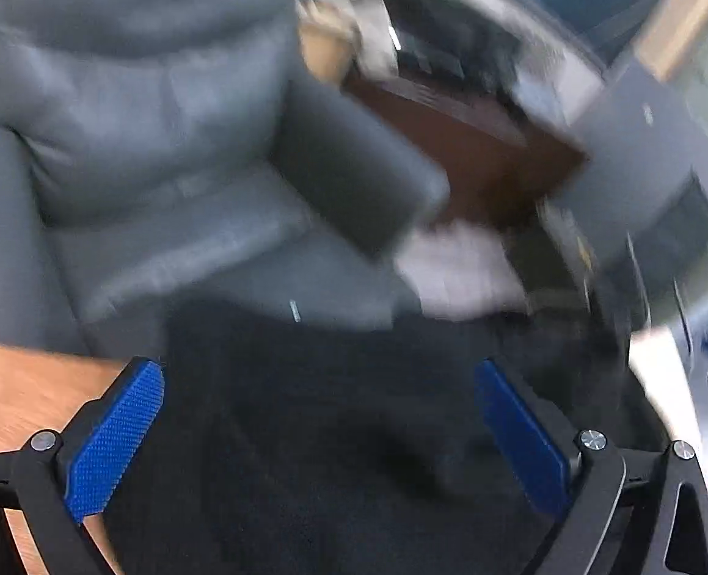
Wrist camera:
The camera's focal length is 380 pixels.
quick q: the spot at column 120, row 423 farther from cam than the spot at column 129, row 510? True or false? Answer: false
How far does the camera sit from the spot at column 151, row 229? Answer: ~0.581 m
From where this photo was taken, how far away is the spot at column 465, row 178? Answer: ~1.270 m
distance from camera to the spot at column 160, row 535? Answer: ~0.152 m
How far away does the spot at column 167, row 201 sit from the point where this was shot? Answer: ~0.607 m
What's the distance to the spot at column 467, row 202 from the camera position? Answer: ~1.412 m
